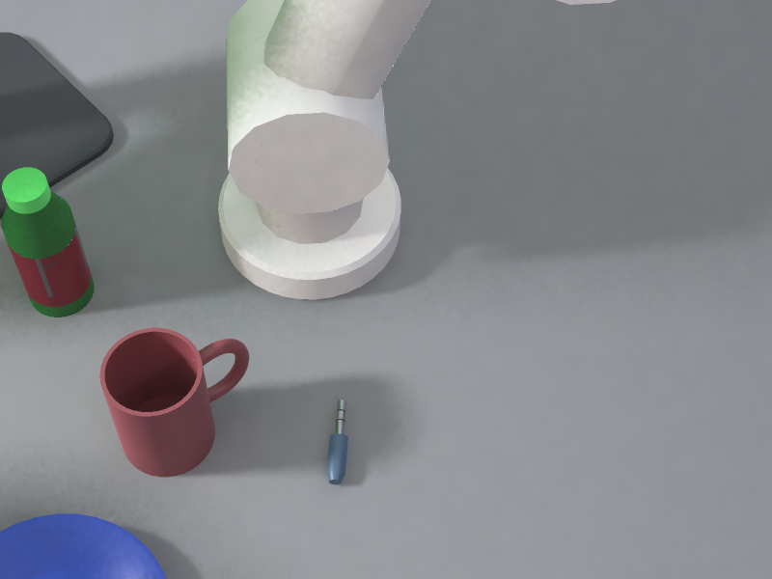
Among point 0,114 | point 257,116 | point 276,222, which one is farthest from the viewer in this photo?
point 0,114

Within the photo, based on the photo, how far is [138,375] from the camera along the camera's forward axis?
0.875 metres

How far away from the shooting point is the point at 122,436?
0.849m

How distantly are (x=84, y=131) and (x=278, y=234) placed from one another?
0.682ft

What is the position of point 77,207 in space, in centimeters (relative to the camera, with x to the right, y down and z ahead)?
(-24.6, -6.5, 100.4)

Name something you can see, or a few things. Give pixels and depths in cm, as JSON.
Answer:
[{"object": "mug", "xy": [159, 384], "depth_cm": 89.6}, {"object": "plug", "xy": [338, 448], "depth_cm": 87.9}]

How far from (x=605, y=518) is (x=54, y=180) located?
1.653 feet

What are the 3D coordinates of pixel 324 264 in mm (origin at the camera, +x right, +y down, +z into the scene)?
(-46, -18, 937)

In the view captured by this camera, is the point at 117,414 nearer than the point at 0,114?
Yes

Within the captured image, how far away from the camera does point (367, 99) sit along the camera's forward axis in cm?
83.0

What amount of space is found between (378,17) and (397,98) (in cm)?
31.8

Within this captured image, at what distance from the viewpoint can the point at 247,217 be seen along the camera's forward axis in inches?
37.77

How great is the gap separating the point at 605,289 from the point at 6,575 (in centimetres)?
48.1

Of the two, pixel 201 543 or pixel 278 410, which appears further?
pixel 278 410

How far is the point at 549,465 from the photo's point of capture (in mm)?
890

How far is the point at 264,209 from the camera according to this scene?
36.91 inches

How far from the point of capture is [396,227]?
0.962 m

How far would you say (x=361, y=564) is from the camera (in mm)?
847
